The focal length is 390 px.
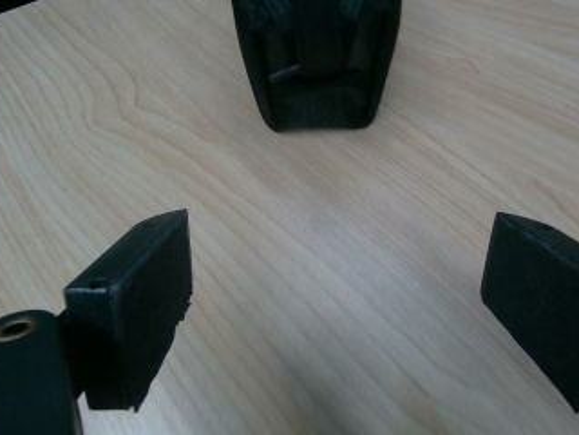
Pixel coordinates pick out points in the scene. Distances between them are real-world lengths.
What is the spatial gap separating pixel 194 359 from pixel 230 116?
0.13 m

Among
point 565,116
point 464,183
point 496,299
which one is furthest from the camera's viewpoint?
point 565,116

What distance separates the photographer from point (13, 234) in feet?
0.60

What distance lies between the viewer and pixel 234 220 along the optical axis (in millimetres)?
176

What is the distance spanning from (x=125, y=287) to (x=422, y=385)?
10.4 cm

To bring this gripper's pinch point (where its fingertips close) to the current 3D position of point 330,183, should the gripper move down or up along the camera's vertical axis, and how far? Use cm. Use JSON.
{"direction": "up", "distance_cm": 2.2}

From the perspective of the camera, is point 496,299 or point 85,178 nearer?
point 496,299

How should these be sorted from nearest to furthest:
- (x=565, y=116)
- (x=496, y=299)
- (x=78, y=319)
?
(x=78, y=319) → (x=496, y=299) → (x=565, y=116)

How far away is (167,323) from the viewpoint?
0.281 feet

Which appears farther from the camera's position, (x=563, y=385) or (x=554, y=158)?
(x=554, y=158)

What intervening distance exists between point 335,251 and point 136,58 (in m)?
0.20

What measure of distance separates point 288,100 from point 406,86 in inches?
3.10

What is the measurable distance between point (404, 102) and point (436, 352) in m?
0.14

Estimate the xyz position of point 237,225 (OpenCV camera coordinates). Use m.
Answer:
(-0.023, 0.004, 0.174)

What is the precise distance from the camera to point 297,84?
18.3 centimetres

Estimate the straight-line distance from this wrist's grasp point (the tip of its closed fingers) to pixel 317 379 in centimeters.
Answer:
5.2

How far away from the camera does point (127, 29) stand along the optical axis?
0.29 m

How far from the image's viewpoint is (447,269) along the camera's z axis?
0.15 metres

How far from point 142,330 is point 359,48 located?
0.15 meters

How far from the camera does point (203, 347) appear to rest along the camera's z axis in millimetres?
143

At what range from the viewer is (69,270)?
0.548 ft

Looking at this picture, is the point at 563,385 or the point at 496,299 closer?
the point at 563,385

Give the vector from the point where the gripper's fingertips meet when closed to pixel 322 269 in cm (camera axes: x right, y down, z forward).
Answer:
(0.2, 1.4, 4.6)

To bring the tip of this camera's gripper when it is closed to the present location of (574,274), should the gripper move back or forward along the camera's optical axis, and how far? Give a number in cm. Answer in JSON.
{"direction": "back", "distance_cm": 4.3}

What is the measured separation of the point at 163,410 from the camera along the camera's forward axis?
13.1 cm

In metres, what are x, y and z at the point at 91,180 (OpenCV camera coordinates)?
(-0.099, -0.019, 0.199)

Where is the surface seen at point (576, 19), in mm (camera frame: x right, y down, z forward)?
(190, -131, 254)
